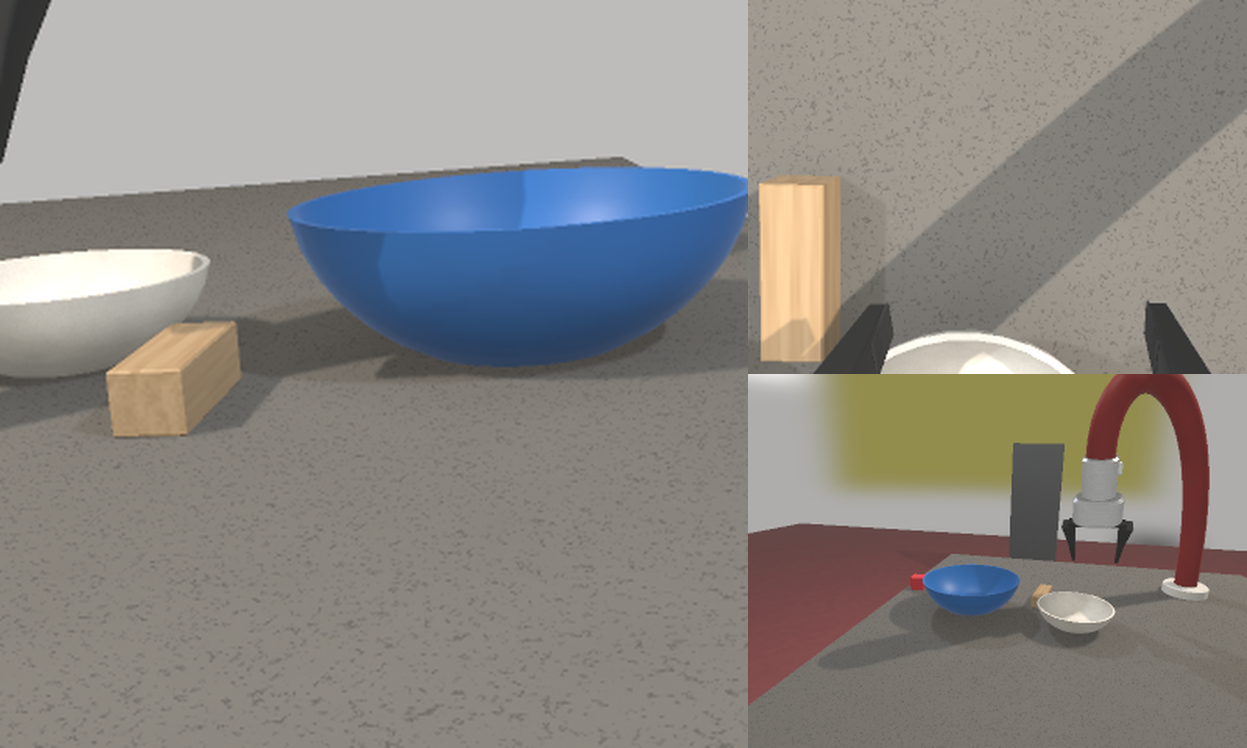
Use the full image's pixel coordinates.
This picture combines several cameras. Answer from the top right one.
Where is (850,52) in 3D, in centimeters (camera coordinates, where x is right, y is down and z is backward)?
(-6.3, -5.9, -24.1)

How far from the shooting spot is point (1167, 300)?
10.07 inches

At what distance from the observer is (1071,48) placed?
0.775 ft

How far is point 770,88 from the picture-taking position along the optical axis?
0.25 metres

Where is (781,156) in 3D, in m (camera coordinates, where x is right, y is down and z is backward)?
(-0.094, -0.014, -0.251)

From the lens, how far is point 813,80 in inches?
9.61

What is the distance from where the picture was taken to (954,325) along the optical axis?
26.2cm

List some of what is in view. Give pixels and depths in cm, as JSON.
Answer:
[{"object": "block", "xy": [799, 268], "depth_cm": 23.6}]

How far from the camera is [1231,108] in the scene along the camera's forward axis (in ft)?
0.78

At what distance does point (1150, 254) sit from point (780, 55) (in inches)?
7.30

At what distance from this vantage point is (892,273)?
0.26m

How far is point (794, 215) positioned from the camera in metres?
0.23
